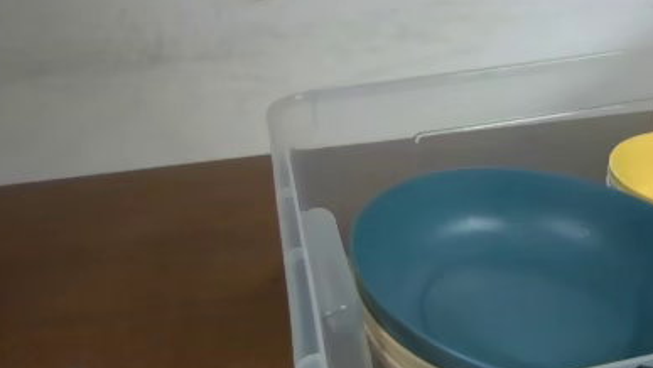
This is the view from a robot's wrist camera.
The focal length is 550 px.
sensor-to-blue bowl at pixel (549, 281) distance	33 centimetres
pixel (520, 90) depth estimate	38 centimetres
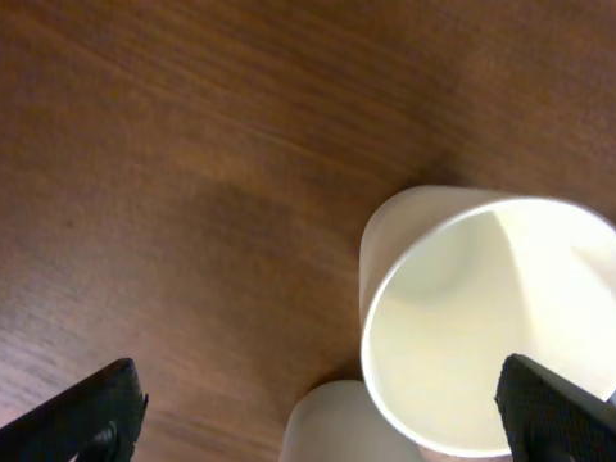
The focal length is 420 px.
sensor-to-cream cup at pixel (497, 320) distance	16 centimetres
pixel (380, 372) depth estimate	13 centimetres
